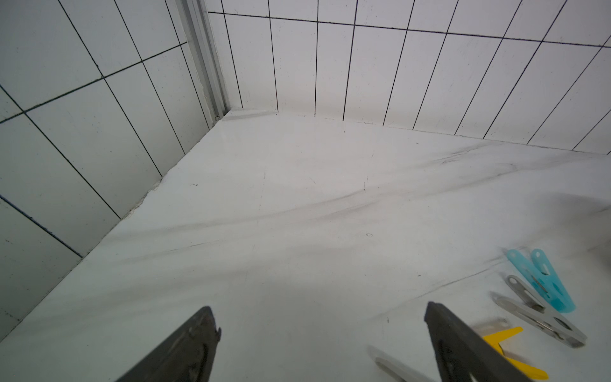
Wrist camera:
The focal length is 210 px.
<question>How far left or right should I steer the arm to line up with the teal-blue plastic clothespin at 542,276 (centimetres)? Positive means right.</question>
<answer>20.9</answer>
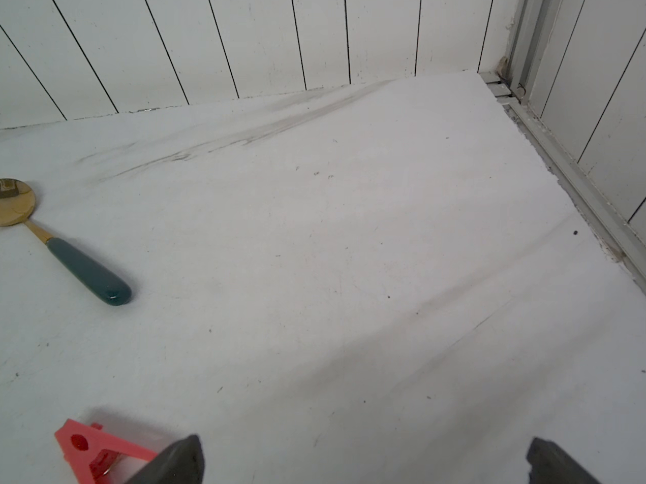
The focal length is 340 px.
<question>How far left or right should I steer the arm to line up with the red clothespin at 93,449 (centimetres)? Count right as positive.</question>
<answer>-12.5</answer>
